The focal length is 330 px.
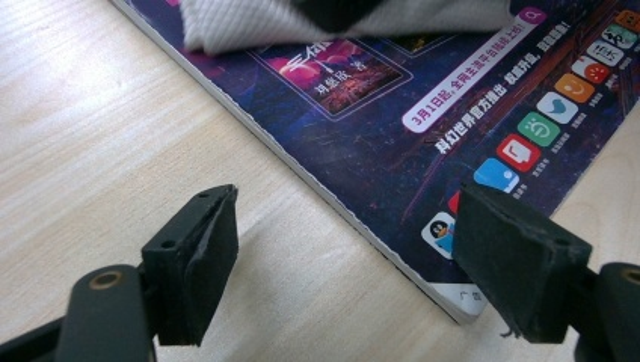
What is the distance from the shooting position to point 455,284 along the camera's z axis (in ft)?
0.32

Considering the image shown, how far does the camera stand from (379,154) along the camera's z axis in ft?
0.39

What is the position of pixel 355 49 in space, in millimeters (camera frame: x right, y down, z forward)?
(16, -58, 144)

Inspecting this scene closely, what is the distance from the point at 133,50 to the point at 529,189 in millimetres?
178

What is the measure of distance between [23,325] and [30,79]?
10.8 centimetres

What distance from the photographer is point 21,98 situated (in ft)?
0.46

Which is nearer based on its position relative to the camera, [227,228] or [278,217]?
[227,228]

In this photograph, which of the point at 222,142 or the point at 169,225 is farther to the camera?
the point at 222,142

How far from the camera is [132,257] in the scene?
110 mm

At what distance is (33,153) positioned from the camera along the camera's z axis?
0.13 metres

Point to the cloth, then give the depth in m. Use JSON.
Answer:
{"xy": [249, 23], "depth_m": 0.132}

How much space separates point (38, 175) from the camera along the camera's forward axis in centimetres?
12.4

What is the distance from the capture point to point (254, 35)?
0.445ft

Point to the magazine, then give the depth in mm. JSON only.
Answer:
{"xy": [393, 142], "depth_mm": 121}

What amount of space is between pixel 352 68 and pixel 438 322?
0.332 ft

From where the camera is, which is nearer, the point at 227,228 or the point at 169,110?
the point at 227,228

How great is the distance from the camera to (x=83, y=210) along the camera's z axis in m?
0.12

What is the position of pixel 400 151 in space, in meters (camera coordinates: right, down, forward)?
(0.029, -0.011, 0.119)

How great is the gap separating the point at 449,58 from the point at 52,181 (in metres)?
0.17
